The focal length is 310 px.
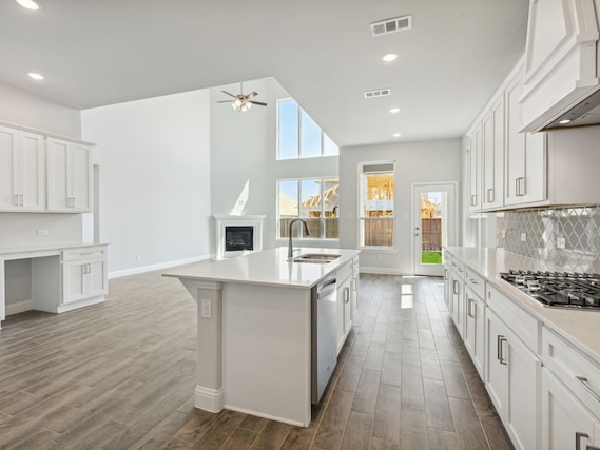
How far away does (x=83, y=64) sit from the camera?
130 inches

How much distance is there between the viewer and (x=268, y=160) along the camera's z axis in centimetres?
1045

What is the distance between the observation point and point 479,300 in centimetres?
237

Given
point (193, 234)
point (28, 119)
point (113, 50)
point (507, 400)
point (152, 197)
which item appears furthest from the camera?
point (193, 234)

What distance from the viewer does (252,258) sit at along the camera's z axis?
303cm

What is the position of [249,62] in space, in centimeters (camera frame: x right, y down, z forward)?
(-54, -173, 329)

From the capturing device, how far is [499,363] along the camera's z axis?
1.92m

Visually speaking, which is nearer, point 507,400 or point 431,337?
point 507,400

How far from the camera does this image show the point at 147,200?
7.28 m

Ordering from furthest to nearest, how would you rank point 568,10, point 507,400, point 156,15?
point 156,15
point 507,400
point 568,10

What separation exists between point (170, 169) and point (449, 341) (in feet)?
24.0

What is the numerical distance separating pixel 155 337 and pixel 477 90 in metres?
4.97

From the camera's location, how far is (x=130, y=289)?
5.45 m

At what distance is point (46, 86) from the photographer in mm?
3859

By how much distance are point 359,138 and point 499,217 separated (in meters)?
3.28

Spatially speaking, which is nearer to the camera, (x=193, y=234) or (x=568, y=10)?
(x=568, y=10)

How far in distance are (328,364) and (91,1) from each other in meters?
3.26

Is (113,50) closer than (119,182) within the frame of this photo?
Yes

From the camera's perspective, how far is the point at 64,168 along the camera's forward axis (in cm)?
430

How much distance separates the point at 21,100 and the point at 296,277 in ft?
15.1

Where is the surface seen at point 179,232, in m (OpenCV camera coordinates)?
(-3.30, 0.20, 8.38)

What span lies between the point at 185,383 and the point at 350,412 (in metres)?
1.28

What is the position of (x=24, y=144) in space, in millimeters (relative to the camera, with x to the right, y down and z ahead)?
(-3487, -1015, 3822)
